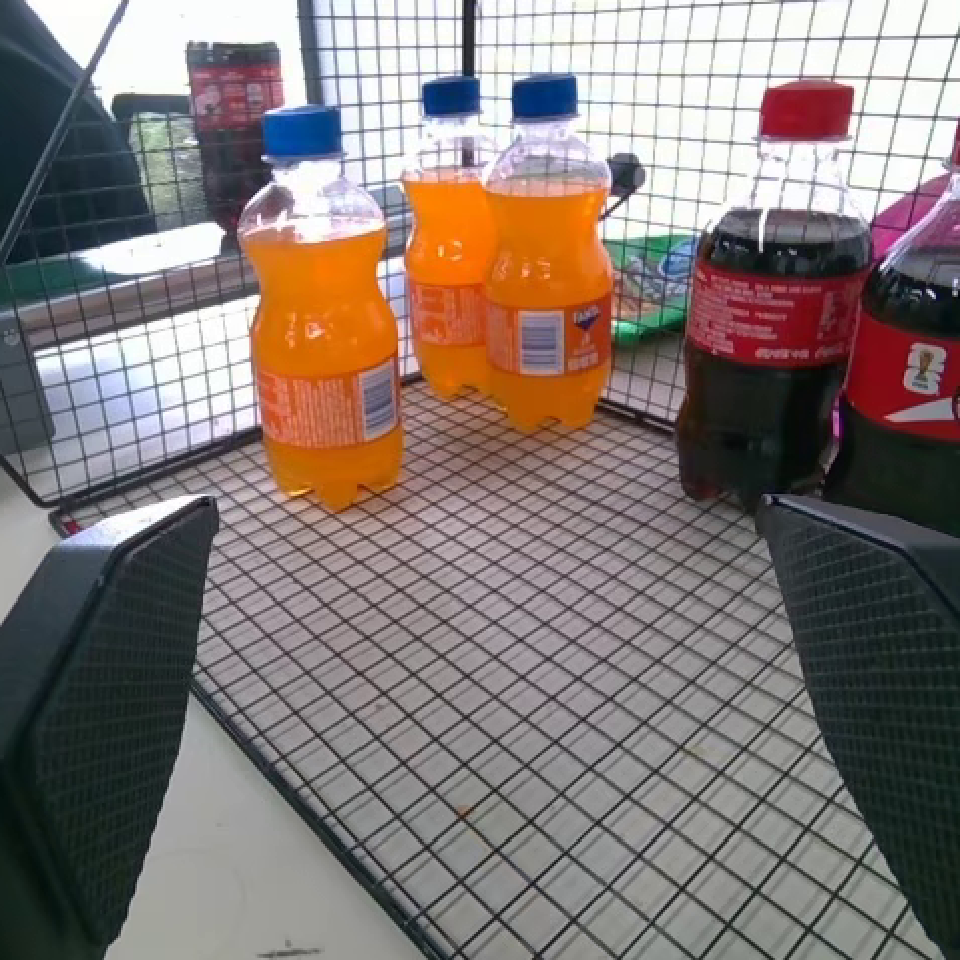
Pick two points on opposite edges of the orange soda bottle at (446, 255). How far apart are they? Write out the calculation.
Physical span ≈ 16.2 cm
Edges: (444, 396), (450, 77)
Apparent span = √((450 - 444)² + (396 - 77)²) = 319 px
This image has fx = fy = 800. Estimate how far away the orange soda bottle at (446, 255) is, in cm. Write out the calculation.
Distance = focal length × physical span / apparent span = 800 × 16.2 / 319 = 40.6 cm
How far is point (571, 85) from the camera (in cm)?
33.9
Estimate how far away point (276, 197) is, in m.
0.303
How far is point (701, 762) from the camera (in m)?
0.226
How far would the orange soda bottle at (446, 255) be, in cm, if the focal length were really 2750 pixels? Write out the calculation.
Distance = focal length × physical span / apparent span = 2750 × 16.2 / 319 = 139.7 cm
